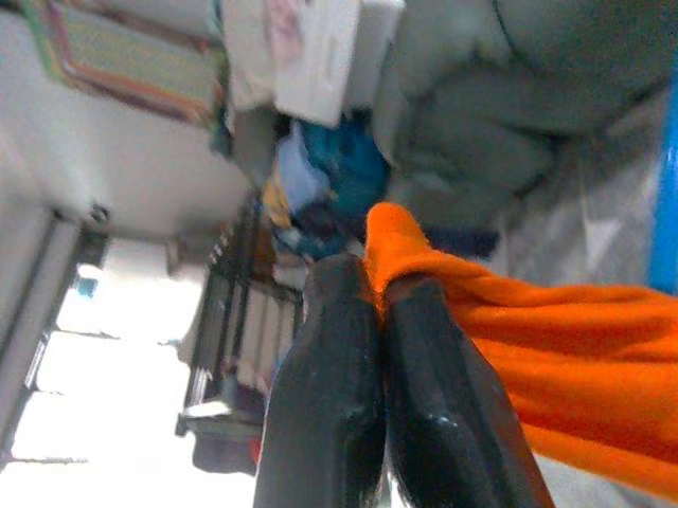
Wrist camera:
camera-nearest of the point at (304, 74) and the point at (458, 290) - the point at (458, 290)
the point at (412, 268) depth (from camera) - 3.5 in
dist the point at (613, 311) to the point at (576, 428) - 1.1 in
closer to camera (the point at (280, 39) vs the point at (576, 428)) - the point at (576, 428)
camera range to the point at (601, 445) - 3.5 in
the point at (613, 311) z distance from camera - 3.8 in
